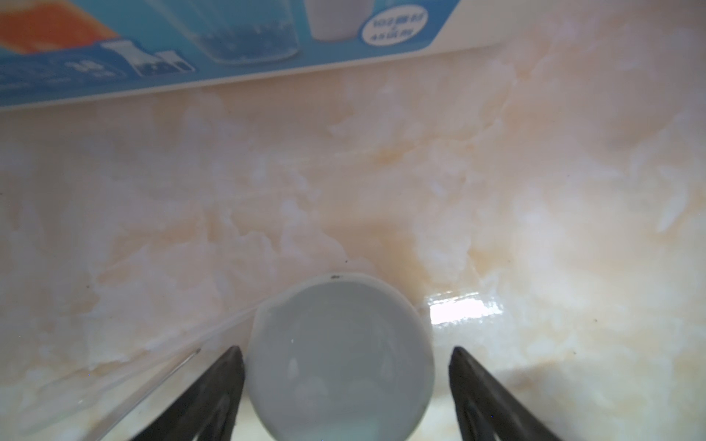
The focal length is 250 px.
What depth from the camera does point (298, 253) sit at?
0.349ft

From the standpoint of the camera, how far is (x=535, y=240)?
106 millimetres

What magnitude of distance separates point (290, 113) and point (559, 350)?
152 millimetres

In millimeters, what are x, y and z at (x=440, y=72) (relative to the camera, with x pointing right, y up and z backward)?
(40, 57, -102)

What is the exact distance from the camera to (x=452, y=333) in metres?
0.109

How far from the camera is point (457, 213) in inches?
4.15

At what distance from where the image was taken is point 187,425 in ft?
0.207

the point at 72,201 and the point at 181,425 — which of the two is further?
the point at 72,201

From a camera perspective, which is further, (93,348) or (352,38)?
(93,348)

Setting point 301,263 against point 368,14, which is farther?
point 301,263

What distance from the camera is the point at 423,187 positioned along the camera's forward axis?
105 mm

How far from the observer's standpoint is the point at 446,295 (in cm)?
10.8

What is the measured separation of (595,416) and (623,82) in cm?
13.6

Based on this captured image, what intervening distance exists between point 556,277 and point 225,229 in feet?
0.474

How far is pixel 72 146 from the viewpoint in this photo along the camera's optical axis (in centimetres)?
10.3

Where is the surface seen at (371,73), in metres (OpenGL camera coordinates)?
(0.011, 0.056, -0.101)

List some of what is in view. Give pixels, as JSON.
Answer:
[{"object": "small round dish", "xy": [340, 358]}]

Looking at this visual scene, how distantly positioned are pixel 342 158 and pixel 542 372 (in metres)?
0.125
